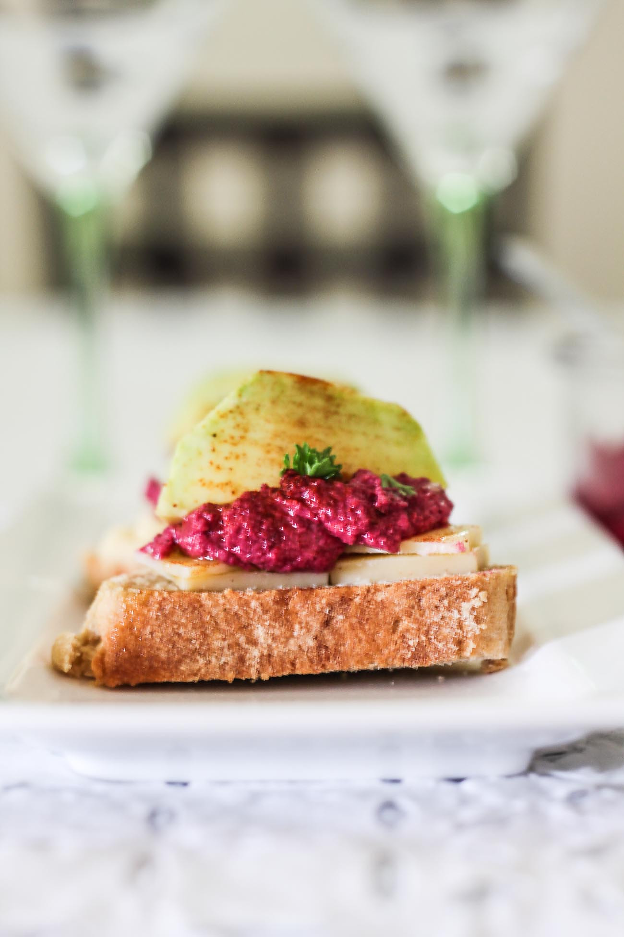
Quick one: depth of the green herb garnish at column 312, row 462?

282 mm

Need the bigger of the toasted bread slice at column 288, row 630 and the pink beet spread at column 305, row 522.

the toasted bread slice

How far does the camera sit from the toasted bread slice at column 288, row 630?

272 mm

what depth is the pink beet spread at column 305, row 522 at

274 mm

